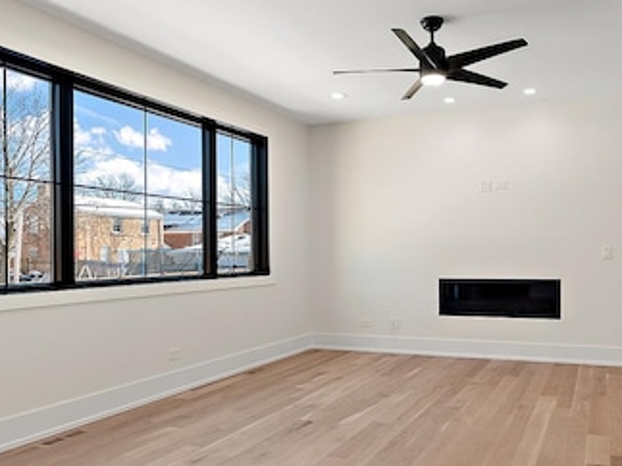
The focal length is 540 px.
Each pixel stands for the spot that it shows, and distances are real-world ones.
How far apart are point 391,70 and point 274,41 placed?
95 cm

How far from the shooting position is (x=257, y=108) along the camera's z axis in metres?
5.87

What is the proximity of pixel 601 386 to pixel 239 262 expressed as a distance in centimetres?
369

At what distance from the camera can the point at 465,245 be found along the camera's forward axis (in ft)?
18.9

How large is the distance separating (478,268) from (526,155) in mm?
1327

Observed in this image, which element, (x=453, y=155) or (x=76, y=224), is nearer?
(x=76, y=224)

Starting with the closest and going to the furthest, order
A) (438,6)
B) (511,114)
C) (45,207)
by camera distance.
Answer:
(438,6), (45,207), (511,114)

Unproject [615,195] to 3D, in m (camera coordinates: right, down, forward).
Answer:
(3.07, -0.38, 4.99)

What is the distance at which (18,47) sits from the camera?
12.3 feet

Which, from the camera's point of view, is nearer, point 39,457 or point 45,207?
point 39,457

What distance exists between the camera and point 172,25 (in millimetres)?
3964

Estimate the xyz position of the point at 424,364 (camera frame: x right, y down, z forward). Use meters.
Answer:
(1.19, 1.36, 5.35)

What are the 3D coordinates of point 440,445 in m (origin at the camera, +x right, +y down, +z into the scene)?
(0.78, 1.27, 3.07)

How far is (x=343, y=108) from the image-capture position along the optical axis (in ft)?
19.4

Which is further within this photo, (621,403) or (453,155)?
(453,155)

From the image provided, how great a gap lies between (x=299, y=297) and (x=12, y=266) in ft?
10.5

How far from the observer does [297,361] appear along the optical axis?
5821mm

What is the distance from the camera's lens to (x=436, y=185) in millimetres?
5959

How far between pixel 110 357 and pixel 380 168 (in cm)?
348

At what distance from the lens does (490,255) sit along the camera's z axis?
5639mm

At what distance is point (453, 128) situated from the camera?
5857 mm

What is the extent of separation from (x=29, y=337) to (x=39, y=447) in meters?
0.67

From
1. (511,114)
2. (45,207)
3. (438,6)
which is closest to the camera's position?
(438,6)
